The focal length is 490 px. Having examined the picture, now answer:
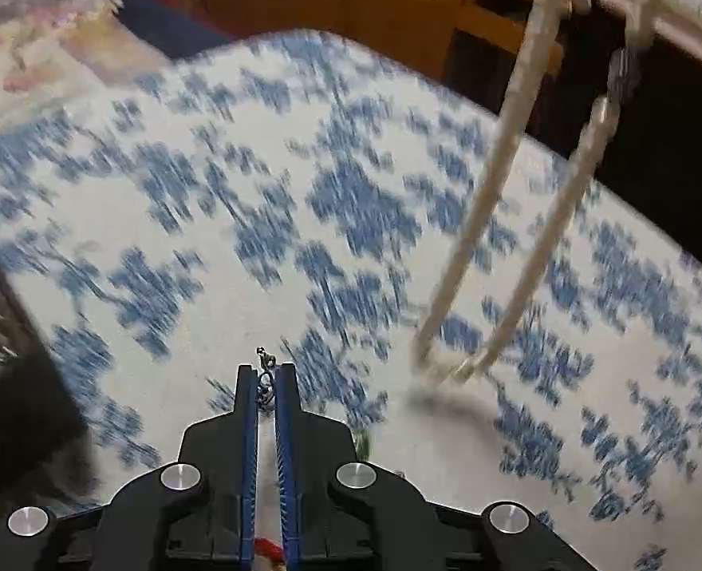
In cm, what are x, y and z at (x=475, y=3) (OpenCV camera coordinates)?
(34.3, -69.8, 107.3)

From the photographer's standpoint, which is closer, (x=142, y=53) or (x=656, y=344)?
(x=656, y=344)

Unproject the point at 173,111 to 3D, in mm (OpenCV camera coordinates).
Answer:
(-106, -106, 271)

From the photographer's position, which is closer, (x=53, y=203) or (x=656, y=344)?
(x=53, y=203)

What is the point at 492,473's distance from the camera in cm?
16.8

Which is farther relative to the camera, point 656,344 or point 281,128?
point 281,128

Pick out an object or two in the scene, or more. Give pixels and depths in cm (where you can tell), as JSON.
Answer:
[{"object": "necklace", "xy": [523, 162]}, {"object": "thin silver chain", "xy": [266, 362]}, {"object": "blue-and-white floral bedspread", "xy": [348, 210], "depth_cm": 24.1}]

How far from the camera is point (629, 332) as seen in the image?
0.750 feet

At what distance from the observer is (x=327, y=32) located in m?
1.37

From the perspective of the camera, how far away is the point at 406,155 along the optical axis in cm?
28.4

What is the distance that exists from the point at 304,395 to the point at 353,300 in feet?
0.16

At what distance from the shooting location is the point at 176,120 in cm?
26.6

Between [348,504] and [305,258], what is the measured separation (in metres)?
0.15

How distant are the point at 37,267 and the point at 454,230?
20.0 cm

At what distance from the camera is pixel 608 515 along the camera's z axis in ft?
0.53

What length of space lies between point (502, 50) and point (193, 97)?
111.6cm

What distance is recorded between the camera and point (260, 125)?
0.28 metres

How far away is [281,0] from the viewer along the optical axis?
139.4cm
